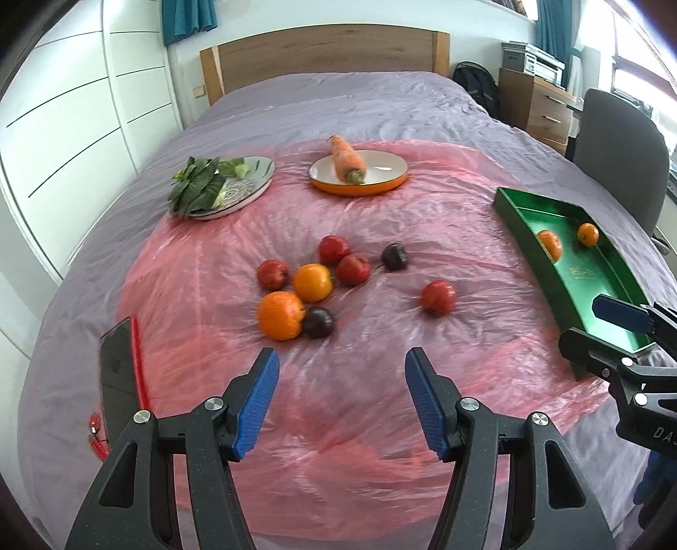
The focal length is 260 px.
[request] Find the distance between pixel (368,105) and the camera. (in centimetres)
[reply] about 79 centimetres
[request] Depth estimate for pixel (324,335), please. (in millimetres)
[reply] about 221 millimetres
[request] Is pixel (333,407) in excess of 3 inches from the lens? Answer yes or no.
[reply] yes
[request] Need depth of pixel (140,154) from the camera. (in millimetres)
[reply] about 914 millimetres
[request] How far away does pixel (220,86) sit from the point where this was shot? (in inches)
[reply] about 45 inches
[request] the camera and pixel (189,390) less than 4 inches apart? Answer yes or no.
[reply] no
